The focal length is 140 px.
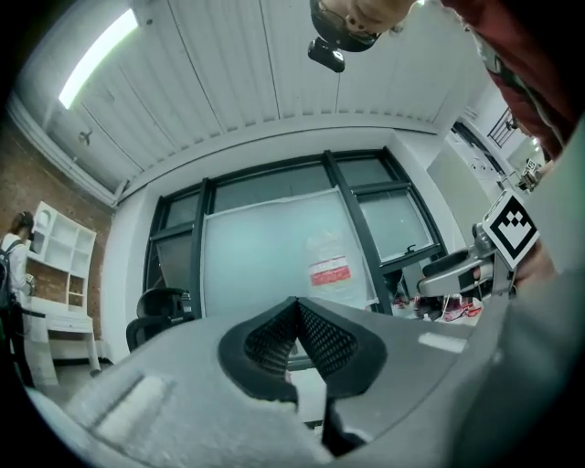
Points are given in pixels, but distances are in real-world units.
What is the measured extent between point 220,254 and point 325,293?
3.809ft

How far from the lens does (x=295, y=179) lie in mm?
1697

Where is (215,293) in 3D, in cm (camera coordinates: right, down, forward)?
(-75.8, 60.8, 115.7)

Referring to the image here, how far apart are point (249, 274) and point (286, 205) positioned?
80.1 cm

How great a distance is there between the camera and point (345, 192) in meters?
1.35

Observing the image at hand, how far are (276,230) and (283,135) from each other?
3.571ft

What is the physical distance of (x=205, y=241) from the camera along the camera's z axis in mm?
1362

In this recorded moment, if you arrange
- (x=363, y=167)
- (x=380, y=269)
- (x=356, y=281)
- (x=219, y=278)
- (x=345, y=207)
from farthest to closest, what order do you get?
(x=363, y=167) → (x=345, y=207) → (x=219, y=278) → (x=380, y=269) → (x=356, y=281)

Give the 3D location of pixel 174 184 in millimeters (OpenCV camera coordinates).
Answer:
(-1716, -672, 1552)

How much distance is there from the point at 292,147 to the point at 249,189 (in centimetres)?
75.4

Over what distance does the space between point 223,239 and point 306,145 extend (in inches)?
57.82

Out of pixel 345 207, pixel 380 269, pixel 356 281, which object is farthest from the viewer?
pixel 345 207

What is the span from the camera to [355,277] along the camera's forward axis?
556 mm

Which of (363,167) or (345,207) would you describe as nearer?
(345,207)

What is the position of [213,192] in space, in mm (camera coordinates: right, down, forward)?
(-1100, -528, 1695)

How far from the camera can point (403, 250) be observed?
3.856ft

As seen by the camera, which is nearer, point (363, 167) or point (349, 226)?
point (349, 226)

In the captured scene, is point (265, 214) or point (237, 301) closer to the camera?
point (237, 301)

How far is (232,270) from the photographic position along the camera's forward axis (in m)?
1.24

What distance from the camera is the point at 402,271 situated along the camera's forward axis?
54.77 inches

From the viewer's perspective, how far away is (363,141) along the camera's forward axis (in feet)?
5.06

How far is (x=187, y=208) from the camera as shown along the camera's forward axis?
5.495 feet

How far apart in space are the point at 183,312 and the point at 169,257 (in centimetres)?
120.6
